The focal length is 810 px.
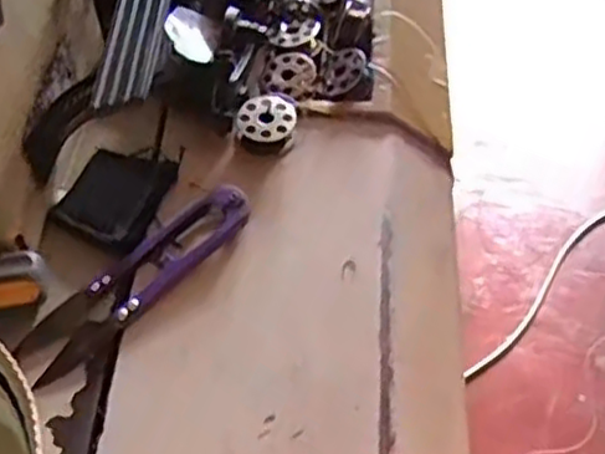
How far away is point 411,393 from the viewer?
0.284 m

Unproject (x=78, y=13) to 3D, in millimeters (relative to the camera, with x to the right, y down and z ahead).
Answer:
(-96, -92, 345)

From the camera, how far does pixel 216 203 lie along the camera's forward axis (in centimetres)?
31.5

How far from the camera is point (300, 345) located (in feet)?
0.939

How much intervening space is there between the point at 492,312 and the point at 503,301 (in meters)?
0.029

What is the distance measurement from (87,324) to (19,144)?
0.226ft

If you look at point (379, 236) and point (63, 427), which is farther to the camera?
point (379, 236)

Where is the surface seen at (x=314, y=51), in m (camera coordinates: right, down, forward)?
(0.006, -0.082, 0.381)

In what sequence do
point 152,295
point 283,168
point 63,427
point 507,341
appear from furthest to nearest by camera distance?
point 507,341 > point 283,168 > point 152,295 > point 63,427

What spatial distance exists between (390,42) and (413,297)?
13.4 centimetres

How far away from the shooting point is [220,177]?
330 mm

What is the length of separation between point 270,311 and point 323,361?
28 millimetres

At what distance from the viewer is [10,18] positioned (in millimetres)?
275

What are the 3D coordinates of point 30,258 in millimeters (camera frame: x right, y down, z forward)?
(-97, 11, 286)

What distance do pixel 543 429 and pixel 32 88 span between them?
3.072 ft

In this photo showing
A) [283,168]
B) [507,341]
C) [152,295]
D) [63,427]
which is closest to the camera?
[63,427]

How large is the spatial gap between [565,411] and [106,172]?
90.4 cm

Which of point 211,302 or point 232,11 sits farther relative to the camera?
point 232,11

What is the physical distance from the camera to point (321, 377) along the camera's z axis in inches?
10.93

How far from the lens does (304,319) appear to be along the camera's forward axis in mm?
293

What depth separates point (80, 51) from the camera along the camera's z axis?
1.123ft

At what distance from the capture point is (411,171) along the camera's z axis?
34.9 centimetres

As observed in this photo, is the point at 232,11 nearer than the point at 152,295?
No
